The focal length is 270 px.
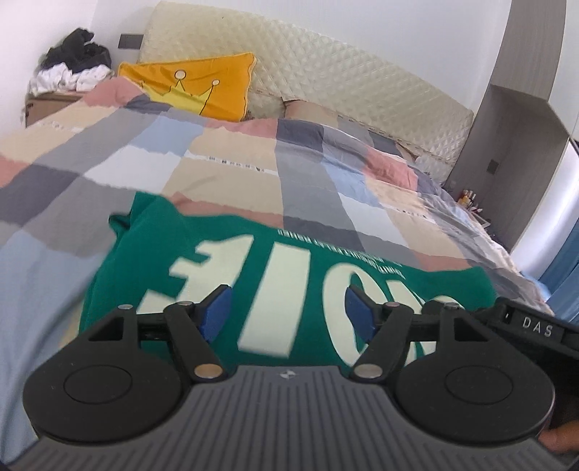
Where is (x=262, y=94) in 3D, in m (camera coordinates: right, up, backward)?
(-0.119, 0.599, -1.127)

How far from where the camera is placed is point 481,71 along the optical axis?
1.11 metres

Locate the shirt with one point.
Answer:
(282, 253)

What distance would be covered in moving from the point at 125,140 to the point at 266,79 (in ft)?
2.50

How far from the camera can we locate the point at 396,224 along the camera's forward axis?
27.45 inches

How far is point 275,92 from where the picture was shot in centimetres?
112.9

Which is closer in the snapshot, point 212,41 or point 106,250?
point 106,250

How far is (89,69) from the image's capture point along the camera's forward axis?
34.30 inches

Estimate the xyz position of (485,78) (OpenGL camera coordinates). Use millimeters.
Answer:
(1171, 891, -1122)

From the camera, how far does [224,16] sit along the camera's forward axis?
3.097 ft

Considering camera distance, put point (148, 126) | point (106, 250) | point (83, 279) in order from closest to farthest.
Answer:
point (83, 279) < point (106, 250) < point (148, 126)

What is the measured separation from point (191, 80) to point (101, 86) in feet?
1.24

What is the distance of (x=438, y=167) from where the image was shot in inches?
52.93

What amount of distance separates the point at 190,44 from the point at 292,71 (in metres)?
0.50

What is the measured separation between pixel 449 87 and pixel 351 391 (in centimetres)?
164.3

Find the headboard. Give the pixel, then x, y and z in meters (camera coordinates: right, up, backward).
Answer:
[325, 69], at (0.168, 0.727, -1.095)

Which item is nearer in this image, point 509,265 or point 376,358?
point 376,358

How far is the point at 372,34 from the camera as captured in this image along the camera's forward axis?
1052mm

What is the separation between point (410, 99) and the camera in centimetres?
115.7
